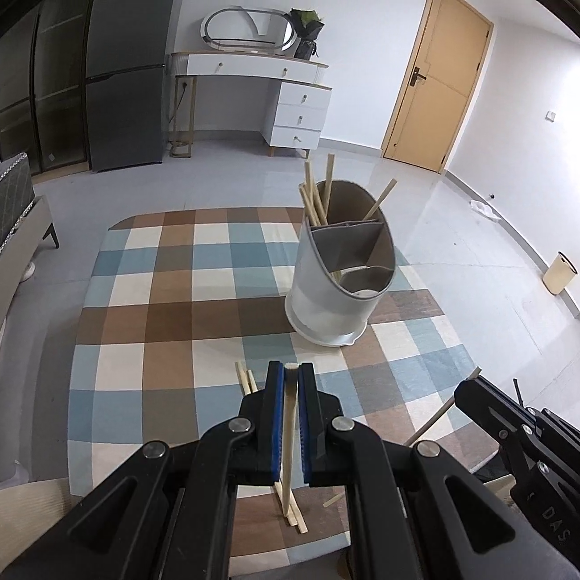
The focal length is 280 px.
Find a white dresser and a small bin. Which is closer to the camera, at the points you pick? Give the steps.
White dresser: at (298, 99), depth ~ 137.7 cm
Small bin: at (330, 311), depth ~ 29.7 cm
Compare the depths: 29.7 < 137.7
Closer: small bin
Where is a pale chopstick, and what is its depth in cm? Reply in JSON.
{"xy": [382, 198], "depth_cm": 29.3}
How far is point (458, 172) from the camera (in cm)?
240.5
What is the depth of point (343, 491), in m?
0.236
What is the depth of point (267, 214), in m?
0.540
